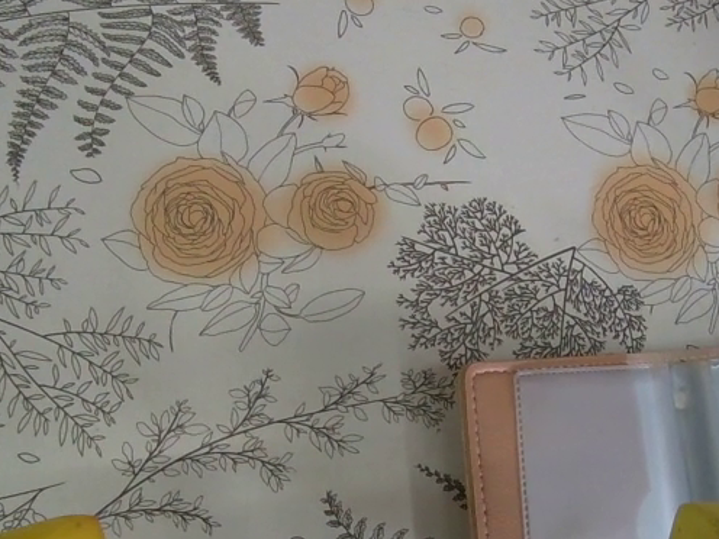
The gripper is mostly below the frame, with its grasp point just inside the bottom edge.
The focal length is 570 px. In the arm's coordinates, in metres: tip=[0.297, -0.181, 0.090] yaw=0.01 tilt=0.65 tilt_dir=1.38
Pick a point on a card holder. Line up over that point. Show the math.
Card holder: at (589, 449)
Where the gripper would land: (348, 493)
Offset right in the image: about 0.071 m
Offset up in the image: about 0.011 m
Image right, in the arm's axes = (cos(yaw), sin(yaw)) = (cos(0.01), sin(0.01)) = (1.000, 0.010)
Image up, in the arm's axes = (-sin(yaw), cos(yaw)) = (-0.010, 1.000)
Move = offset right * image right + offset up * image up = 0.071 * (1.000, 0.010) + 0.011 * (-0.010, 1.000) = (0.071, 0.012) m
New position = tip + move = (0.297, -0.181) + (0.071, 0.012) = (0.368, -0.169) m
Distance to move = sqrt(0.071^2 + 0.012^2) = 0.072 m
Lined up already (within 0.02 m)? 0.072 >= 0.02, so no
